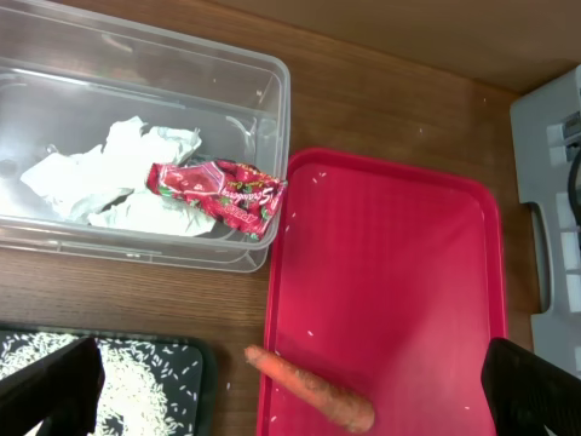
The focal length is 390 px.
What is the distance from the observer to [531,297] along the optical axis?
508 mm

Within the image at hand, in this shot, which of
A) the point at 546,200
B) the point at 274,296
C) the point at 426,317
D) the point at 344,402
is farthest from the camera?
the point at 546,200

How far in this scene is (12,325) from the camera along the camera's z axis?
350 millimetres

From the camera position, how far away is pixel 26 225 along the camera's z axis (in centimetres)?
34.8

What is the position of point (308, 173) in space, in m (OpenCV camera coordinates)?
(0.021, -0.052, 0.463)

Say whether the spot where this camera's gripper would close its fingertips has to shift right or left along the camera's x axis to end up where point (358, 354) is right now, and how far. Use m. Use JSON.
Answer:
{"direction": "right", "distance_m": 0.075}

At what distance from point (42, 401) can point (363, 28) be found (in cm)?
53.1

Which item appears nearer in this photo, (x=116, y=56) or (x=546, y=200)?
(x=116, y=56)

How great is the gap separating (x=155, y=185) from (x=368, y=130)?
0.279m

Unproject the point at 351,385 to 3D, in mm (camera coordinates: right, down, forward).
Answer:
(66, 180, 418)

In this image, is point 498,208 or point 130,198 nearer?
point 130,198

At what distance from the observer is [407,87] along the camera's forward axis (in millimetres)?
537

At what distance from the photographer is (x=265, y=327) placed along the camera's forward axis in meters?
0.408

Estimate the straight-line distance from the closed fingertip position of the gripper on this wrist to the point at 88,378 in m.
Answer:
0.047

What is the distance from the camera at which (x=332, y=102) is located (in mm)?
500

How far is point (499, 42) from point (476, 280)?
0.307 m

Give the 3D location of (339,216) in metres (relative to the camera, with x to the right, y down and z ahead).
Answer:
(0.058, -0.002, 0.462)

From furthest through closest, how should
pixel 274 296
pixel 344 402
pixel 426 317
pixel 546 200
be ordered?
pixel 546 200, pixel 426 317, pixel 274 296, pixel 344 402

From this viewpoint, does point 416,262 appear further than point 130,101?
Yes

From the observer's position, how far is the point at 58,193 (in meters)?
0.359

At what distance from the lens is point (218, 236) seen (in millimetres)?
409

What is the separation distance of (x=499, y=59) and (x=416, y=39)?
12.1 centimetres

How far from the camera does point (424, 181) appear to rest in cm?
50.2

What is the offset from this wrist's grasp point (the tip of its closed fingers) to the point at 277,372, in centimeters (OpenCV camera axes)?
(-1.2, 11.2, 27.6)

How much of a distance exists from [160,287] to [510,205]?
1.525ft

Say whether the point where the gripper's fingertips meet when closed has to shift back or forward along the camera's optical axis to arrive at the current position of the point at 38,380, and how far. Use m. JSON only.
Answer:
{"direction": "back", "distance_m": 0.022}

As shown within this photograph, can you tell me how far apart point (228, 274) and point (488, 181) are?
37.6 cm
